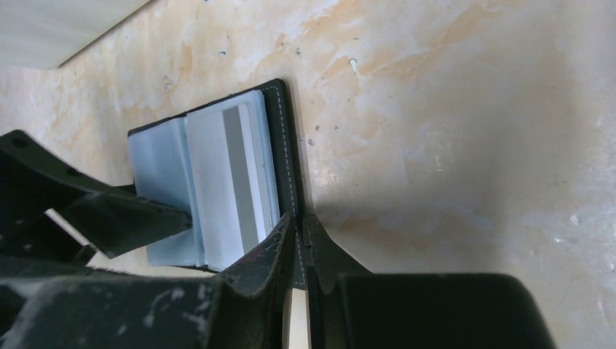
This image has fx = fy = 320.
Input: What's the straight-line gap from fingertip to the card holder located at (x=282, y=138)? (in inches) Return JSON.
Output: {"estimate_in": 1.6}
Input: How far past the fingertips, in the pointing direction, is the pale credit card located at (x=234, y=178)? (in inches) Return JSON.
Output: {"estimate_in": 1.1}
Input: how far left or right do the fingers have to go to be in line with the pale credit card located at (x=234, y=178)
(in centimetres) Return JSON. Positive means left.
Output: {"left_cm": 3.5}
